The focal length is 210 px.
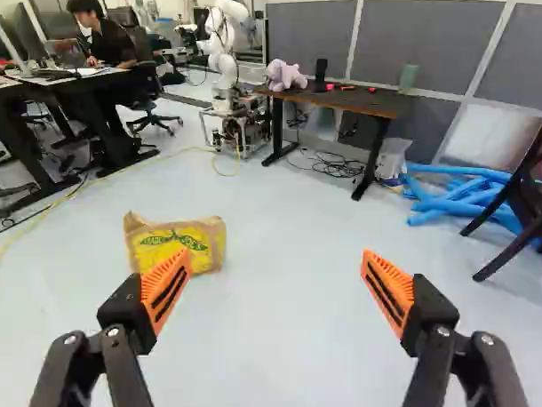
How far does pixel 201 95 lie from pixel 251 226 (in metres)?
3.418

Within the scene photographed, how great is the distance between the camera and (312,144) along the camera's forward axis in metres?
2.113

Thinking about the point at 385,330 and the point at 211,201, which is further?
the point at 211,201

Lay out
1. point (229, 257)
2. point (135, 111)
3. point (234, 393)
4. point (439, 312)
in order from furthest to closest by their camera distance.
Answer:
point (135, 111)
point (229, 257)
point (234, 393)
point (439, 312)

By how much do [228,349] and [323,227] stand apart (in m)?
0.824

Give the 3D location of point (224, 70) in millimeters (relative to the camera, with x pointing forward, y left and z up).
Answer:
(1635, 351, 997)

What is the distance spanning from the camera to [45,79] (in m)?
1.360

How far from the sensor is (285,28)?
1711 mm

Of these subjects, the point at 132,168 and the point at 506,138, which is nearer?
the point at 506,138

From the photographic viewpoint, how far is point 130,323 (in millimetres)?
111

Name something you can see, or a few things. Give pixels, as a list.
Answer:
- bag (179, 244)

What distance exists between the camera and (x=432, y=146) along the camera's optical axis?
151.3 cm

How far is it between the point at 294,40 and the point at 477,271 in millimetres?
1987

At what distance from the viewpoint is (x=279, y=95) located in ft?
4.694

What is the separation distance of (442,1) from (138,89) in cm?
241.6

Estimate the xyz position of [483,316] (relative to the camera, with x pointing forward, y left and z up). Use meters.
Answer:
(0.857, -0.929, -0.494)

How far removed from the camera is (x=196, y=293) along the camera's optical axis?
1.025m

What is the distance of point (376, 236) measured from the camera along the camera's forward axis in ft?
4.051
